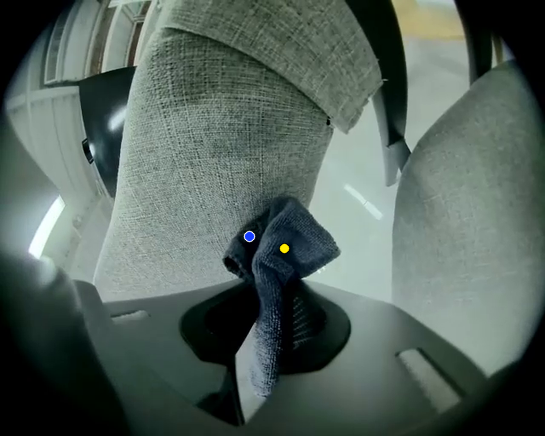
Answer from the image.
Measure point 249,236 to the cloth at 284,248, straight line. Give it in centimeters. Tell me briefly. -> I'd say 2.8 cm.
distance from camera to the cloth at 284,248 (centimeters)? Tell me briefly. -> Maybe 9.3 cm.
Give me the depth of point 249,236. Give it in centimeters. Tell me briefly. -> 9.9 cm or so.
